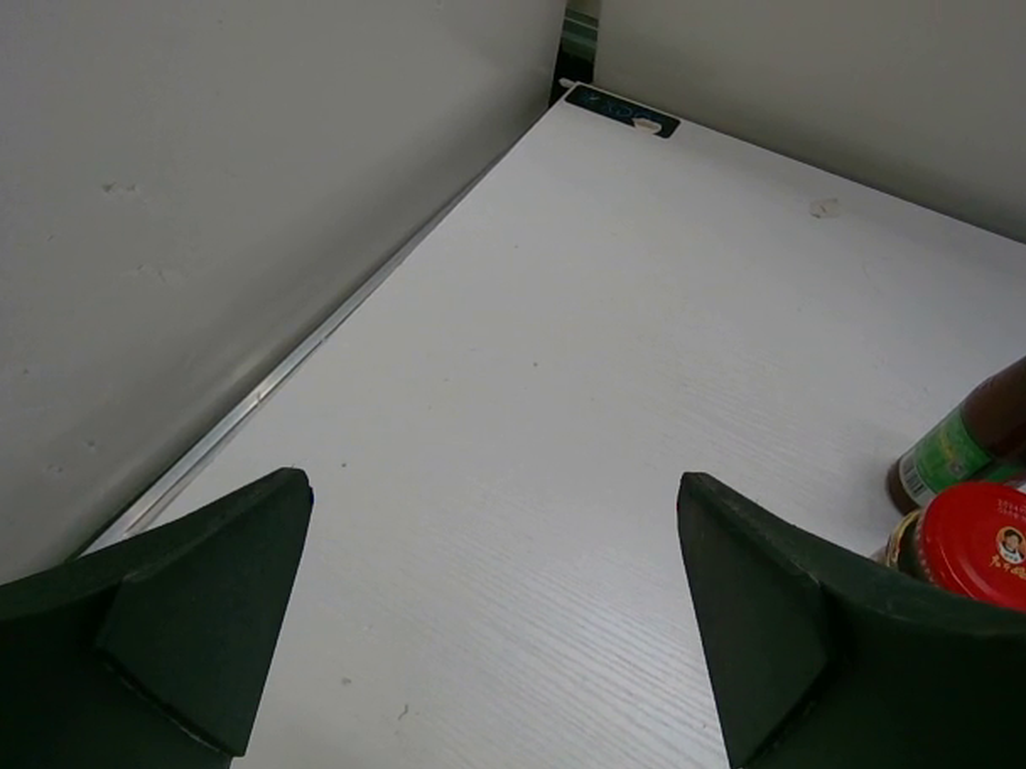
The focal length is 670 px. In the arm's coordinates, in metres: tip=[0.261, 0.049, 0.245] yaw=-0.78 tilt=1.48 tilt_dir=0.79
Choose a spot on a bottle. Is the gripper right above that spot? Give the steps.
Bottle: pixel (1004, 434)
Going straight down, the gripper lands at: (473, 697)
Offset right in the image ≈ 0.265 m
Offset up in the image ≈ 0.110 m
Image right, in the arm's axes = (cos(yaw), sin(yaw)) = (cos(-0.78), sin(-0.78)) = (0.711, -0.703)
Image up, in the arm's axes = (-sin(yaw), cos(yaw)) = (0.703, 0.711)
Move = offset right * image right + offset up * image up = 0.265 * (0.711, -0.703) + 0.110 * (0.703, 0.711) = (0.266, -0.108) m
Target = tip + move = (0.261, 0.049) + (0.266, -0.108) = (0.527, -0.059) m
Distance to move = sqrt(0.266^2 + (-0.108)^2) = 0.287 m
Lined up (within 0.02 m)? 0.287 >= 0.02, so no
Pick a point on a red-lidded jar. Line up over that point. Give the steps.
Red-lidded jar: pixel (989, 543)
Going straight down, the gripper lands at: (473, 697)
Offset right in the image ≈ 0.200 m
Offset up in the image ≈ 0.033 m
Image right, in the arm's axes = (cos(yaw), sin(yaw)) = (cos(-0.78), sin(-0.78)) = (0.711, -0.703)
Image up, in the arm's axes = (-sin(yaw), cos(yaw)) = (0.703, 0.711)
Move = offset right * image right + offset up * image up = 0.200 * (0.711, -0.703) + 0.033 * (0.703, 0.711) = (0.165, -0.117) m
Target = tip + move = (0.261, 0.049) + (0.165, -0.117) = (0.426, -0.068) m
Distance to move = sqrt(0.165^2 + (-0.117)^2) = 0.202 m
Lined up already (within 0.02 m)? 0.202 >= 0.02, so no
